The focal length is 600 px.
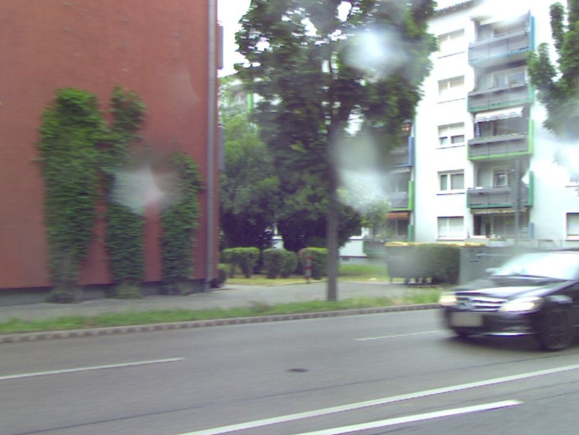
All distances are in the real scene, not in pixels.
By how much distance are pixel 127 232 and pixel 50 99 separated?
11.0 ft

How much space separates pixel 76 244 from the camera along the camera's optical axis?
13.5 metres

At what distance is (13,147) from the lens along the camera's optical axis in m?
12.6

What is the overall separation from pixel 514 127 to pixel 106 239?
26.9 meters

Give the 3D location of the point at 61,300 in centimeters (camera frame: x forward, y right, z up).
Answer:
(1260, -486, -171)

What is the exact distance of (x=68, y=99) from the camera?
13475mm

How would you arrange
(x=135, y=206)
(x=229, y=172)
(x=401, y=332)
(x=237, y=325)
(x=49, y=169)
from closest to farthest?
(x=401, y=332), (x=237, y=325), (x=49, y=169), (x=135, y=206), (x=229, y=172)

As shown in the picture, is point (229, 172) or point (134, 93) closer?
point (134, 93)

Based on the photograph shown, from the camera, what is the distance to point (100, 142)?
1411 cm

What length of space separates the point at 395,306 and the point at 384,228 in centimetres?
2684

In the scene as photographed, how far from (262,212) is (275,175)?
1.61 metres

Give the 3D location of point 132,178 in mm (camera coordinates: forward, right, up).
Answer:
(14510, -3841, 900)

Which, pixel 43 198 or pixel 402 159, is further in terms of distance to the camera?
pixel 402 159

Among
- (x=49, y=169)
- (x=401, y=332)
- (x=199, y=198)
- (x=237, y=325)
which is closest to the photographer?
(x=401, y=332)

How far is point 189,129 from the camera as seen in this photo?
15.9 meters

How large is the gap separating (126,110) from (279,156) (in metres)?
4.16

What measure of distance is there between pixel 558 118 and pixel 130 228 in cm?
1465

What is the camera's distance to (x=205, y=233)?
53.1ft

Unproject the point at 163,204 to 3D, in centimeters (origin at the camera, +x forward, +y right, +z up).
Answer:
(1523, -322, 32)

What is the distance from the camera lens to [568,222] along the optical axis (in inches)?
1285

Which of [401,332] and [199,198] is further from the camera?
[199,198]

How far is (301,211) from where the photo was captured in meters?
27.1

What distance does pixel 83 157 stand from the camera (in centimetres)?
1355
